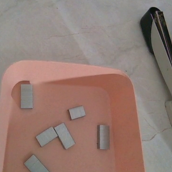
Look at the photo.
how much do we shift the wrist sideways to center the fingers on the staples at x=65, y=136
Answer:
left 1.5 centimeters
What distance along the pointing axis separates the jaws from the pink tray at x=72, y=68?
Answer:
about 10.7 centimeters
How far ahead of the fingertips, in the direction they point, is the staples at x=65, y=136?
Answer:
about 8.6 centimeters
